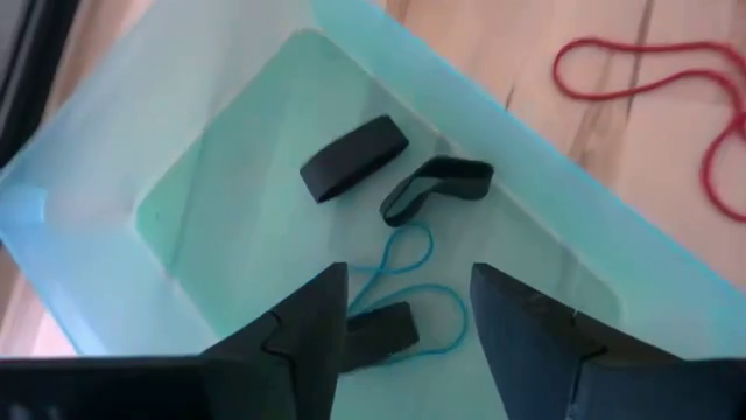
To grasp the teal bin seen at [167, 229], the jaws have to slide left.
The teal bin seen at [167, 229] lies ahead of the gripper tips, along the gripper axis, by 11.4 centimetres.
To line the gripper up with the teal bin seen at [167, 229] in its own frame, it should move 13.7 centimetres left and 3.1 centimetres down.
